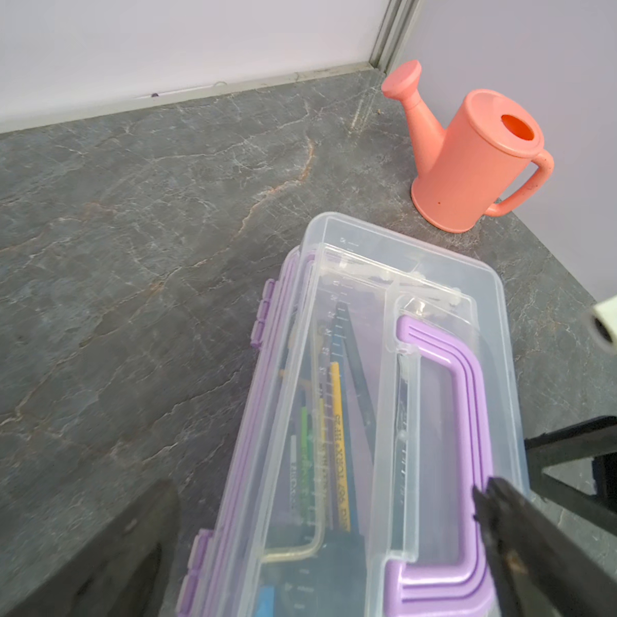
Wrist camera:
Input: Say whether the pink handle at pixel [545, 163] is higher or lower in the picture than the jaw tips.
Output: The pink handle at pixel [545, 163] is higher in the picture.
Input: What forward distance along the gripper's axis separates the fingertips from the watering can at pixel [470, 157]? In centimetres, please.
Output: 32.5 centimetres along the approach axis.
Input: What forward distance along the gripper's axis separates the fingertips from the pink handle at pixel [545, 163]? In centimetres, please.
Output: 34.2 centimetres along the approach axis.
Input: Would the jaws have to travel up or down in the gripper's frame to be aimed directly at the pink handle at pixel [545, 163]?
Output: Move the gripper up.
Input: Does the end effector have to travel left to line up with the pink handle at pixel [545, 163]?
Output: no
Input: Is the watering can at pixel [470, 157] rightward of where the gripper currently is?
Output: yes
